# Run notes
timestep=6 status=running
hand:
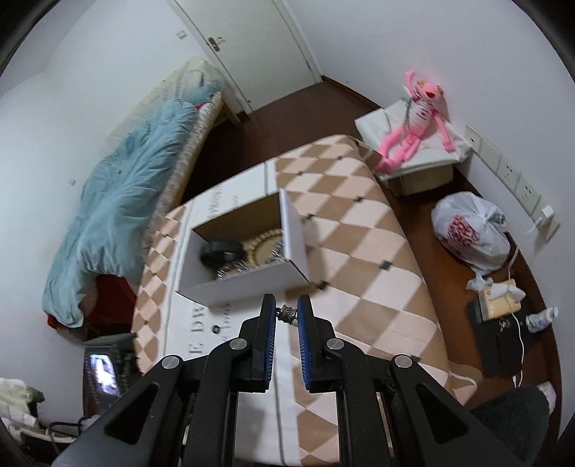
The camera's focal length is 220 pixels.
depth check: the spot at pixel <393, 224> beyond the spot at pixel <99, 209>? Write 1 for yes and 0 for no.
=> 0
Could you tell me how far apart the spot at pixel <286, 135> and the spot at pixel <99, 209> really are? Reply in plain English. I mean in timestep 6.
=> approx 52.9 in
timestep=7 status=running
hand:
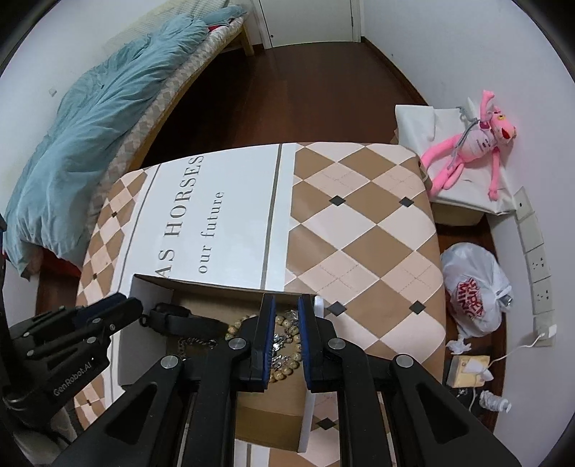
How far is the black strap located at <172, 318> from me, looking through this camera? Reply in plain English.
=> I'd estimate 7.0 in.
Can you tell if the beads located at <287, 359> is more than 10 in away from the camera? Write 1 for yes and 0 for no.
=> 0
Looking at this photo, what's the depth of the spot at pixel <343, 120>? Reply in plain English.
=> Its depth is about 36.6 in.
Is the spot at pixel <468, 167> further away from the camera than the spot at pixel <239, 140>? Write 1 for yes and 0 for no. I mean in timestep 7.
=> 0
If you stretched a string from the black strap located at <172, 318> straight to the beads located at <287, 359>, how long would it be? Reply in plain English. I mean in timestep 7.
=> It's about 4.5 in.
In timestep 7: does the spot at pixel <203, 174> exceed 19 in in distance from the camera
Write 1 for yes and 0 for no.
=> 0
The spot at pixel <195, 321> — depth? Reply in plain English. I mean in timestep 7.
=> I'd say 7.3 in.
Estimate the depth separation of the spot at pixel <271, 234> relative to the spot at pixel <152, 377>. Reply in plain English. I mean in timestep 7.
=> by 7.7 in
